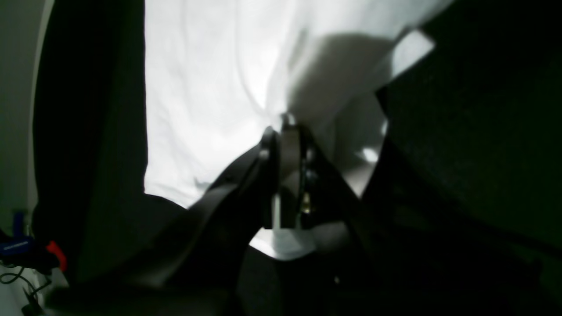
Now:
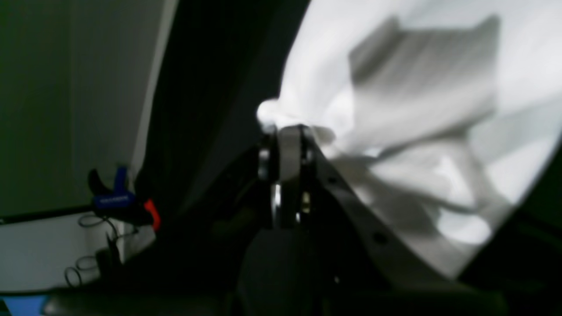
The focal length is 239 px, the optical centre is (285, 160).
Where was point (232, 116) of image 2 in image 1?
[108, 133]
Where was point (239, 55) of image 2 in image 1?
[101, 76]
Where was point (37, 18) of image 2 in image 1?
out of view
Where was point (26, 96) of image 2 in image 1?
out of view
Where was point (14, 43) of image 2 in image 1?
out of view
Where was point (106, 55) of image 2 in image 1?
out of view
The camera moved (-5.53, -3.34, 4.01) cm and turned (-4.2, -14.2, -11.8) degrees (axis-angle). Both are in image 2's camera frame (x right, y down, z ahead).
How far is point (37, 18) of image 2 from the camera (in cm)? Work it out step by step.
Match in image 1: out of view, so can't triangulate
Depth by eye: about 28.1 cm
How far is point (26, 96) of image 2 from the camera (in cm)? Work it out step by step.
Match in image 1: out of view, so can't triangulate
Depth by eye: about 34.2 cm
